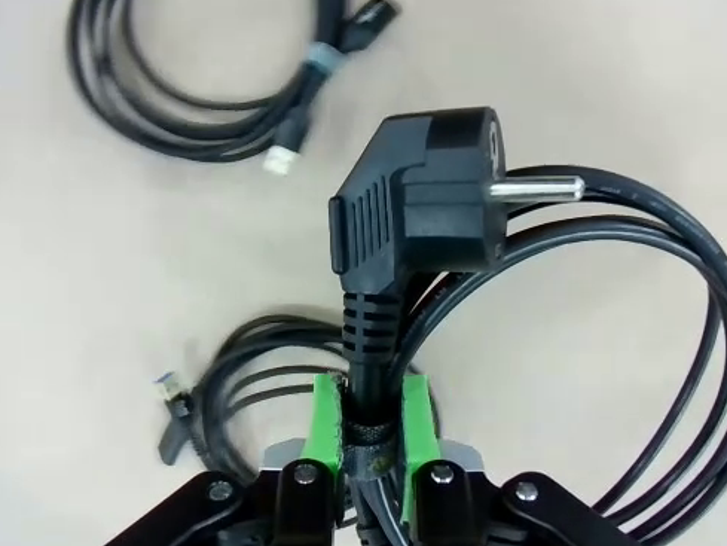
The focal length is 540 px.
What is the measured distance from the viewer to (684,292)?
0.320 meters

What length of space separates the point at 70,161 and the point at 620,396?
37.8 centimetres

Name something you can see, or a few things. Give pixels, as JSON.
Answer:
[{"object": "cables", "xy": [421, 204]}]

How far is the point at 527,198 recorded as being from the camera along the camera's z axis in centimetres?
11.1

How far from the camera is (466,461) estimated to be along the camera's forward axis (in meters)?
0.111

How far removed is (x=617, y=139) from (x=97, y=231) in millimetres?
311

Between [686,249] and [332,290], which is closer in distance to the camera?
[686,249]

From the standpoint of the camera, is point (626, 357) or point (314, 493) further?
point (626, 357)

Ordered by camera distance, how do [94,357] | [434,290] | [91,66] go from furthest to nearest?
[94,357], [91,66], [434,290]

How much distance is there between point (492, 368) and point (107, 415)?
24.1 cm

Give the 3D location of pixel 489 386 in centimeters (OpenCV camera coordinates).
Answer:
(7.8, 7.0, 32.0)

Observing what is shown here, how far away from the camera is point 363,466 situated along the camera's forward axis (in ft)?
0.449

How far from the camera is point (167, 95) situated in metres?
0.265

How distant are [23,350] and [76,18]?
0.202 m

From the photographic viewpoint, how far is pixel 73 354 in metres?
0.292

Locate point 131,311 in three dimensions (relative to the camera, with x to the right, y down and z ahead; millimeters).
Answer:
(-134, 23, 290)

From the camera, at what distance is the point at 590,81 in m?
0.285

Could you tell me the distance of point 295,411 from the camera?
0.312 meters
